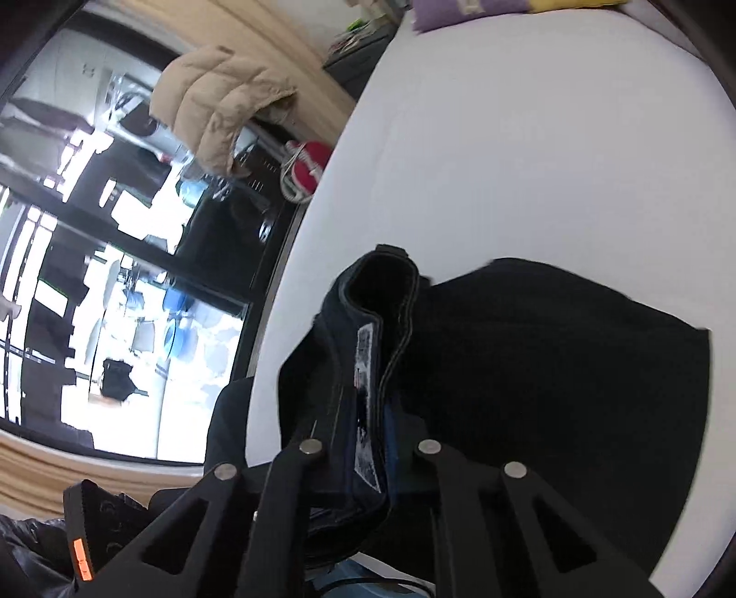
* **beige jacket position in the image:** 221,106
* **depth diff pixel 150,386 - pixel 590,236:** 178.5 cm.
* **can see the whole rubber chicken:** No.
